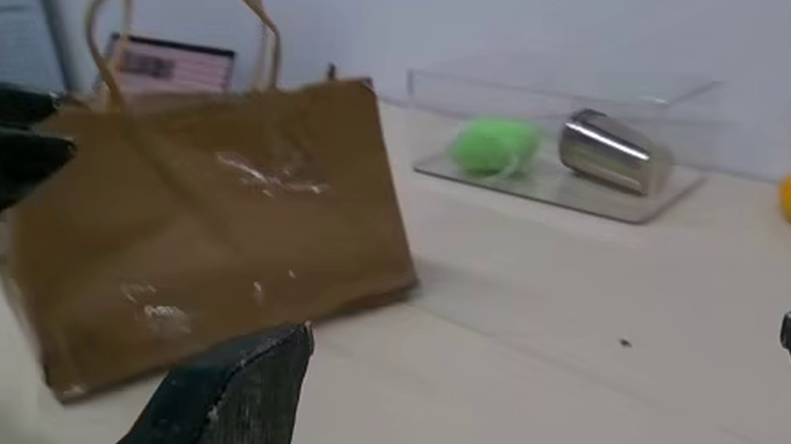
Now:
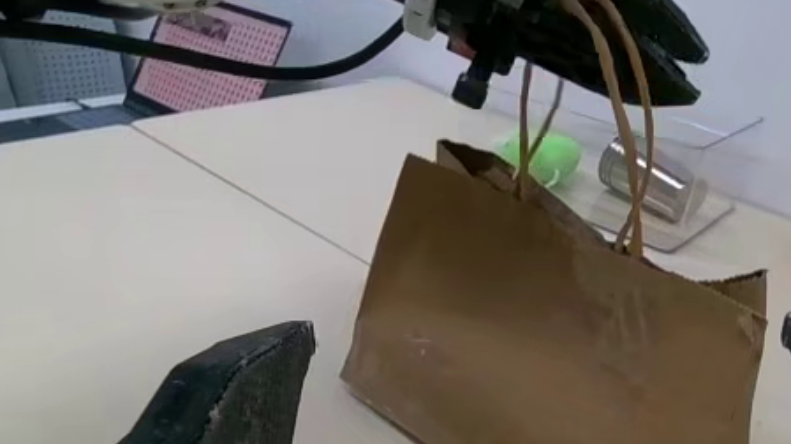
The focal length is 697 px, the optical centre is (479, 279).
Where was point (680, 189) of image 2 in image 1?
[645, 160]
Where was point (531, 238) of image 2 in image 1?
moved
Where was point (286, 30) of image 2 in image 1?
[229, 60]
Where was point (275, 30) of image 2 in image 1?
[218, 61]
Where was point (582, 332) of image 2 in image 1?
moved
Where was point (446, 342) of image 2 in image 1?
moved
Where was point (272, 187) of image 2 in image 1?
hidden
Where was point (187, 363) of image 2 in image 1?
on the gripper
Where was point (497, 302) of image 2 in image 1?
moved
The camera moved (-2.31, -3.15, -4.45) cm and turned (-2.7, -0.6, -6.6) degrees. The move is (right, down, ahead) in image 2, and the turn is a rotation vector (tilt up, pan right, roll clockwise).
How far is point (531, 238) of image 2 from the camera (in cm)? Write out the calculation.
In image 1: it moved, so can't triangulate
Depth ≈ 30.6 cm
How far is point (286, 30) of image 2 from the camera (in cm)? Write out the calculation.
In image 1: (229, 60)
Lens distortion: small
Corrected for the turn = (229, 60) rotated by (2.7, 0.6, 6.6) degrees = (262, -3)
Parallax in y = -3 − 30 = -33 px
Pixels from centre = -3 − 279 = -282 px
Depth = (focal length × move down − pixels from centre × move ahead) ÷ parallax = (697 × (-3.15) − (-282) × (-4.45)) ÷ (-33) = (-2195.55 − 1254.9) ÷ (-33) = -3450.45 ÷ (-33) = 104.6 cm
